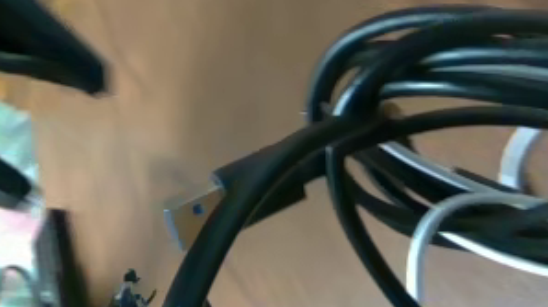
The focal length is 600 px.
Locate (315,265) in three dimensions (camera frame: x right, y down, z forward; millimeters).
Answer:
(20, 61, 340)

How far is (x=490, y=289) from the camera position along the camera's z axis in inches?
10.32

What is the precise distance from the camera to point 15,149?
3.329ft

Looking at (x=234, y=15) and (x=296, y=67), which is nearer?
(x=296, y=67)

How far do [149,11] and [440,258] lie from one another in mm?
419

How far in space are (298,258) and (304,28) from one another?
0.476 feet

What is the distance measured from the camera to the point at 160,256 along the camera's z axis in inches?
18.64

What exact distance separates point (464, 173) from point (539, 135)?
34 mm

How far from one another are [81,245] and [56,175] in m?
0.157

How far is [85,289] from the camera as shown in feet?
1.910

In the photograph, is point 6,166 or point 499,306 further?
point 499,306

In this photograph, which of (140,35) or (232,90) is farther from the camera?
(140,35)

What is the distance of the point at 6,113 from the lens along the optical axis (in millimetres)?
963

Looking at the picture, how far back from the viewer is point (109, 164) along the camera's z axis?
1.961 feet

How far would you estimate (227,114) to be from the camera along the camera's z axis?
17.38 inches

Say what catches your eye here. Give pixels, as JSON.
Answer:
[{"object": "black cable", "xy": [227, 212]}]

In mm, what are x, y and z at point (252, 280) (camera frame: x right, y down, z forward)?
(-15, 78, 378)

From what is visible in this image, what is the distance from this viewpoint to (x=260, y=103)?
16.25 inches
